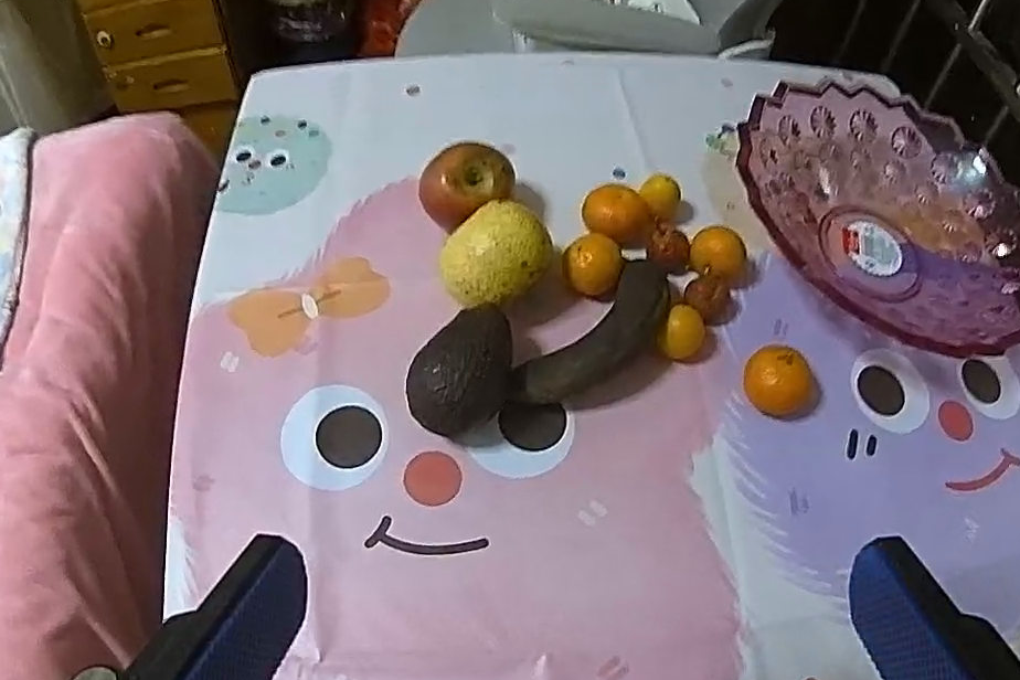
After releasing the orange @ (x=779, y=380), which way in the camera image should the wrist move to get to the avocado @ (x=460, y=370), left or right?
left

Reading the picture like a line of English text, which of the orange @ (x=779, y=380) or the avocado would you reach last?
the orange

